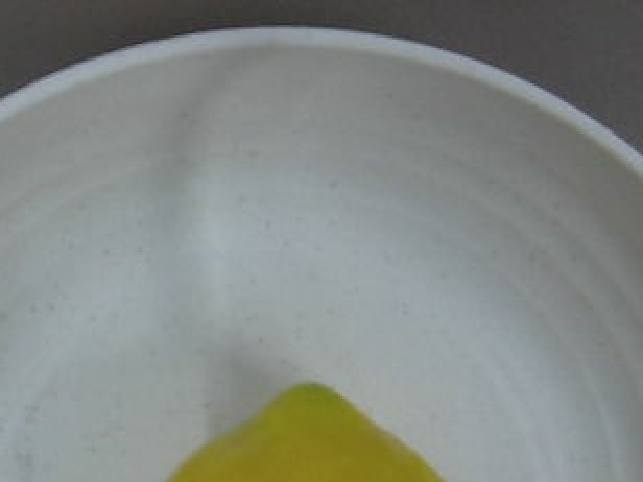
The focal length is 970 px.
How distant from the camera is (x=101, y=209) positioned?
7.09 inches

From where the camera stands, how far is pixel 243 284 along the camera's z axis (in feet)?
0.62

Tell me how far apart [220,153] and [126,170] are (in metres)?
0.02

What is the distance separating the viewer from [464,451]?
0.20 meters

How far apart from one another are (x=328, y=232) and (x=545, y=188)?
41mm

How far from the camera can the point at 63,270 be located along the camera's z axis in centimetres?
18.1

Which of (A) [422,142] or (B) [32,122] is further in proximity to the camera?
(A) [422,142]

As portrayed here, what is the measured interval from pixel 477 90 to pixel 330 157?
30 millimetres

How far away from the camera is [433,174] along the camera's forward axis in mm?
185

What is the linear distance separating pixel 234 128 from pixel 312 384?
49 millimetres

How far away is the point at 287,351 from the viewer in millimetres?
191

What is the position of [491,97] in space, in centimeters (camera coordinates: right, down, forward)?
(2.9, -2.4, 17.2)

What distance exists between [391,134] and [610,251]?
0.154 feet

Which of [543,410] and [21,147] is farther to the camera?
[543,410]

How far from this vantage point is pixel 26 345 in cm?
18.2

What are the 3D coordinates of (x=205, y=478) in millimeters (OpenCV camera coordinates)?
(-19, 38, 154)

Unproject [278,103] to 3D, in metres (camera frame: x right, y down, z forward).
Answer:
(-0.008, -0.025, 0.176)

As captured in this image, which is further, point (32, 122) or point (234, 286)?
point (234, 286)

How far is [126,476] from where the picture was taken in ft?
0.62

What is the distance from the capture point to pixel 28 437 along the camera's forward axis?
0.605 ft
